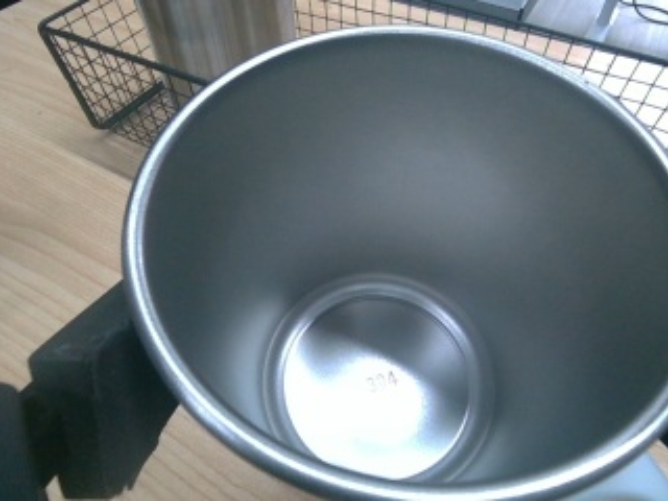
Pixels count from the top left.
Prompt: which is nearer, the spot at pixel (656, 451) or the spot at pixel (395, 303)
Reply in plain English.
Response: the spot at pixel (395, 303)

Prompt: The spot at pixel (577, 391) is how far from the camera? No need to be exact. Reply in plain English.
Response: 0.08 m from the camera.

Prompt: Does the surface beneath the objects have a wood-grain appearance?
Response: Yes, the surface has a light wood-grain appearance.

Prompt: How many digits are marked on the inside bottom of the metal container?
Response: Three digits.

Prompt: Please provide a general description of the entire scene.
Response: The photo looks down into an empty, round metal cup with a smooth grey interior and a rolled rim. It is positioned above a light wood-grain surface, with a dark wire mesh basket behind it. Dark gripper parts are visible at the lower left.

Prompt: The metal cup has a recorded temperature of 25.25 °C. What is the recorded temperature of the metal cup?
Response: 25.25 °C.

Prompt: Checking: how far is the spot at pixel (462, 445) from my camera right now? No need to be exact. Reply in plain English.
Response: Roughly 0.10 m.

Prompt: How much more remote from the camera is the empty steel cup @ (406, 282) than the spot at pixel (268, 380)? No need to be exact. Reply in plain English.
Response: It's 0.02 m farther away.

